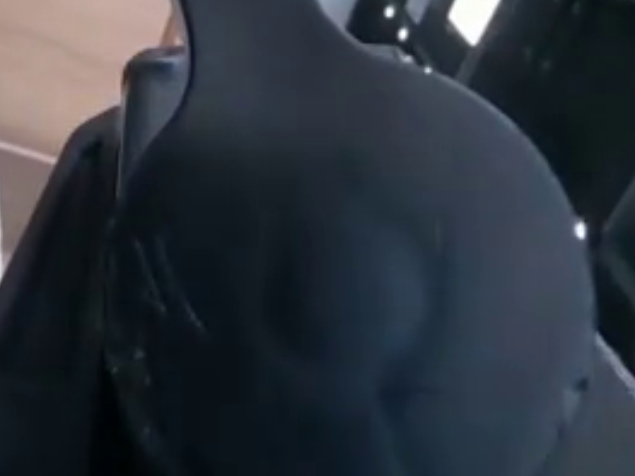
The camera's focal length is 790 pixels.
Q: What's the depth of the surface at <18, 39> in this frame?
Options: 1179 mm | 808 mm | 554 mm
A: 808 mm
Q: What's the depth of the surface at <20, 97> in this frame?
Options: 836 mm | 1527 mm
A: 836 mm
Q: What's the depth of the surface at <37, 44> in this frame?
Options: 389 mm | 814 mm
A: 814 mm
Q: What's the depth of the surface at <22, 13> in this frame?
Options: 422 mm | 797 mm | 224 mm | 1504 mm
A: 797 mm
